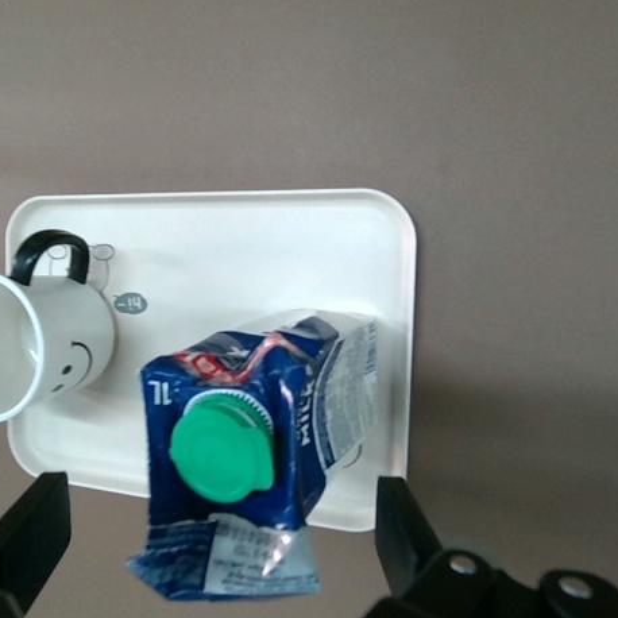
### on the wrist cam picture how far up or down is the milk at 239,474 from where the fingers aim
Up by 0.8 centimeters

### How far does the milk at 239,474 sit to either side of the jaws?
Right by 0.4 centimeters

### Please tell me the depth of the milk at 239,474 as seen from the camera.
15.6 centimeters

